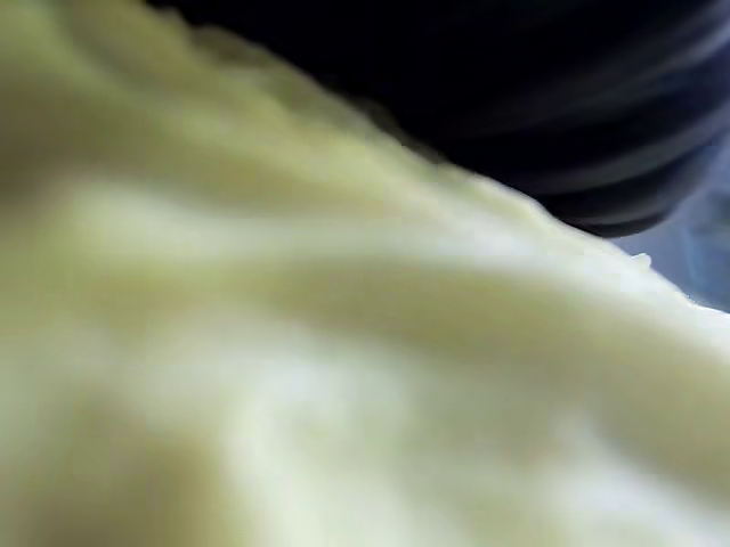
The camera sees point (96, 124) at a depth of 6 cm.
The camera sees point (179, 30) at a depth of 6 cm.
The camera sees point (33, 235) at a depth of 8 cm.
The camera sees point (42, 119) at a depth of 6 cm.
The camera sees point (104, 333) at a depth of 8 cm.
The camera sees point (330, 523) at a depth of 7 cm.
